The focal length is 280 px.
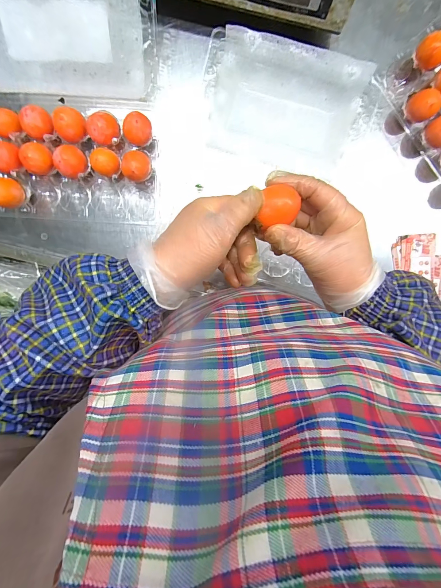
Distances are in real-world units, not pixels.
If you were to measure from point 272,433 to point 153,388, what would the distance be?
0.072 m

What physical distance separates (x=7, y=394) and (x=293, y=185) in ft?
0.911

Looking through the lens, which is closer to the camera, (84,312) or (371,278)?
(84,312)

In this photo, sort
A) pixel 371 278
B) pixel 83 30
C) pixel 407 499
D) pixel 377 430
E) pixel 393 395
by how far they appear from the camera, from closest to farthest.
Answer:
pixel 407 499
pixel 377 430
pixel 393 395
pixel 371 278
pixel 83 30

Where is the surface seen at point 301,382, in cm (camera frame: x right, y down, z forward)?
(4.8, 5.3, 16.3)

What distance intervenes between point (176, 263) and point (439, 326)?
24.1cm

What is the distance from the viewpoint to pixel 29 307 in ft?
0.711

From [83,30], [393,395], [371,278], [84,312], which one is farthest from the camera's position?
[83,30]

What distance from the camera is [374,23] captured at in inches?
15.03

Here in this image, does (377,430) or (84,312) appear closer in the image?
(377,430)

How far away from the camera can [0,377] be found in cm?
20.5

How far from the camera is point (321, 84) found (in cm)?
37.4

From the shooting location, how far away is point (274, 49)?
0.358 metres

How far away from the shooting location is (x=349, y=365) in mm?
174

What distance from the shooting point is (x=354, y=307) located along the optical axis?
0.823 ft

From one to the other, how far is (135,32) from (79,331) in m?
0.383

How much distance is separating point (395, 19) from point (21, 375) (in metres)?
0.611

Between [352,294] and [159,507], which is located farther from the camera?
[352,294]

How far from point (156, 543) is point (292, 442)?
0.070 m

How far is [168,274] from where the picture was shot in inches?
8.38

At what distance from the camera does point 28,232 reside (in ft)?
1.401

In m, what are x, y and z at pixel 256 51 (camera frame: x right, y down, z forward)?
(0.047, -0.317, 0.361)

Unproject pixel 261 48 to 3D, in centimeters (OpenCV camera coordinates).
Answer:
(5.3, -31.8, 35.9)
